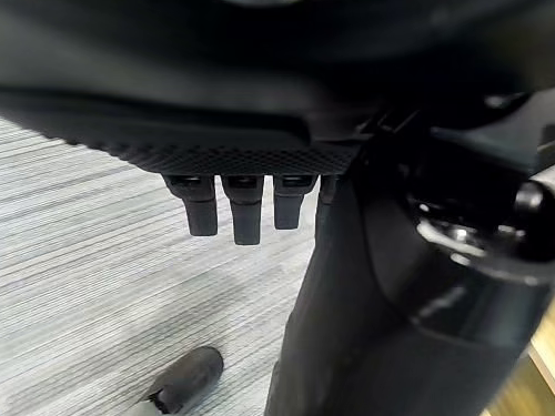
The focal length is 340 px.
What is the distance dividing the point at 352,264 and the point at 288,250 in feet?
1.895

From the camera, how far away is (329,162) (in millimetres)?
82

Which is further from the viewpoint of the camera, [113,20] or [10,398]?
[10,398]

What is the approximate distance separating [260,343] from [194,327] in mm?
114

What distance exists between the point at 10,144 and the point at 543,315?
714 mm

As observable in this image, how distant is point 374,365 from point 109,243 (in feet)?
1.901

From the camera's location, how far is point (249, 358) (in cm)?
56.2

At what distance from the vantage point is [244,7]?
46 millimetres

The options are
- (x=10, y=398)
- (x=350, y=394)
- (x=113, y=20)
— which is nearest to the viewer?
(x=113, y=20)

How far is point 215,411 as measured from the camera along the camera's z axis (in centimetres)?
52.7

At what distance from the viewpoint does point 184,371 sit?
0.488m

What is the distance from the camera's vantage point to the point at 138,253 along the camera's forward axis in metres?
0.565

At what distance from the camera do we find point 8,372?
0.475 m

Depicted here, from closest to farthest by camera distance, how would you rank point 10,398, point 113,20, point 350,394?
point 113,20, point 350,394, point 10,398

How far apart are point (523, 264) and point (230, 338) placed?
567 mm

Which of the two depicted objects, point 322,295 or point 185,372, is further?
point 185,372

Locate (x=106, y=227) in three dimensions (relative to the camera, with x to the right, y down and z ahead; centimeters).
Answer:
(-28.7, 3.5, 56.3)

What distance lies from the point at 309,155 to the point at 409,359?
1.80 inches

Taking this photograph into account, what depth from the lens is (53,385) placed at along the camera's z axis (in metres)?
0.484

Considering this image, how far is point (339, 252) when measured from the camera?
0.219ft

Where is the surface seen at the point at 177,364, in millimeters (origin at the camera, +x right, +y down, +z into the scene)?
(-150, 234, 499)

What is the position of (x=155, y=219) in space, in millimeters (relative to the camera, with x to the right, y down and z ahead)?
(-213, 21, 588)

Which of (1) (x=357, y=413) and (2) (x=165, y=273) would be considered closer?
(1) (x=357, y=413)
